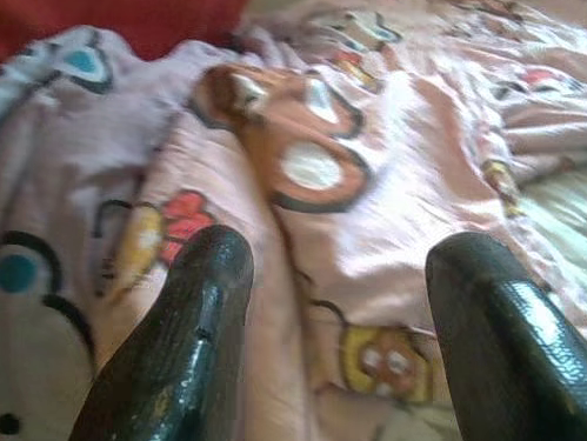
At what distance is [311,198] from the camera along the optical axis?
32.1 cm

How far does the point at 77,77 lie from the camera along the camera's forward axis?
0.375 metres

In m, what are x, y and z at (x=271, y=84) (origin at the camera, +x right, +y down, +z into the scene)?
(-0.018, -0.110, 0.385)

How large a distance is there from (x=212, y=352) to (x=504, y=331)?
0.041 m

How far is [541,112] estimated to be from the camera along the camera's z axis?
524mm

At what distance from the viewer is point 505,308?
2.70 inches

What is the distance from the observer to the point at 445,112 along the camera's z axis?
46.7cm

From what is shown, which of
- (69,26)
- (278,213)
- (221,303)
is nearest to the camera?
(221,303)

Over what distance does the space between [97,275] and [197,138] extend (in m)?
0.120

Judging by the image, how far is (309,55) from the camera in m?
0.708

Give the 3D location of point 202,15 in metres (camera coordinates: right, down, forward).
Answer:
(-0.122, -0.275, 0.641)

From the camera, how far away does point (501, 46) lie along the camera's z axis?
0.790 m

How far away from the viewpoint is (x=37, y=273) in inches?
12.72

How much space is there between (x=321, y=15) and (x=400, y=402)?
28.46 inches

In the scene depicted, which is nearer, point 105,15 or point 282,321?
point 282,321

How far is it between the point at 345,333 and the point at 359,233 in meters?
0.068

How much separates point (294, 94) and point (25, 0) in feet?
0.703

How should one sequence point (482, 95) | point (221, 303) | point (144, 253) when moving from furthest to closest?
point (482, 95)
point (144, 253)
point (221, 303)

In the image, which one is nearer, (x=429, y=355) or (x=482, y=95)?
(x=429, y=355)

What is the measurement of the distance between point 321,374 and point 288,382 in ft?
0.079

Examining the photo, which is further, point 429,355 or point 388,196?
point 388,196

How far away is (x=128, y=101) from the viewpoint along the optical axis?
0.384 m

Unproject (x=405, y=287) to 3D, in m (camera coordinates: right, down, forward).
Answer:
(0.073, 0.044, 0.307)
